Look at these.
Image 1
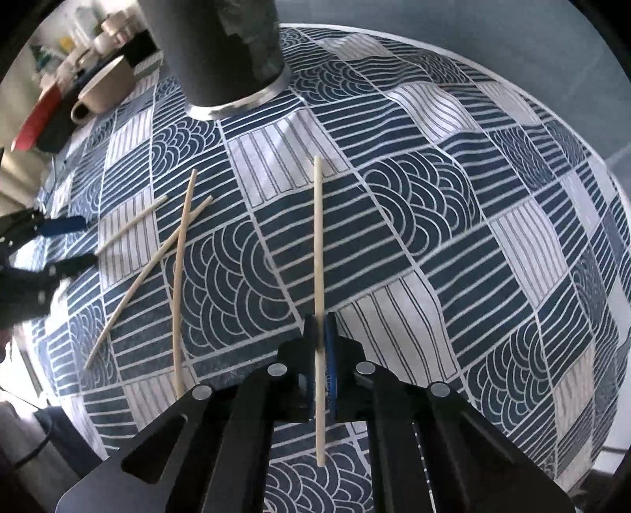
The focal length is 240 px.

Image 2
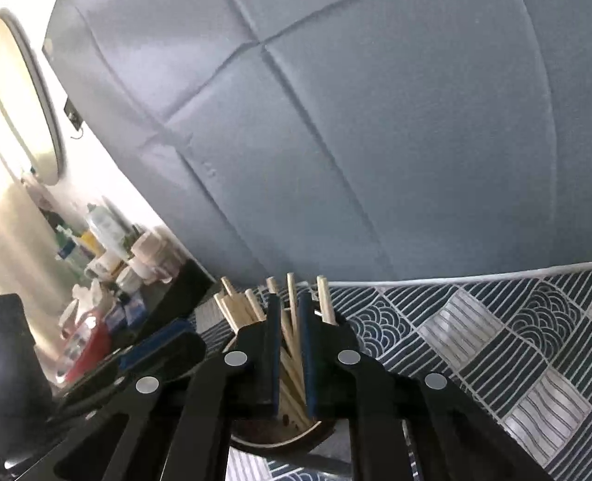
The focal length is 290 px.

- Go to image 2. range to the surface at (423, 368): 25.4 cm
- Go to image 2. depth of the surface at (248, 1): 16.6 cm
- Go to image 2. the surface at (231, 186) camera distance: 34.3 cm
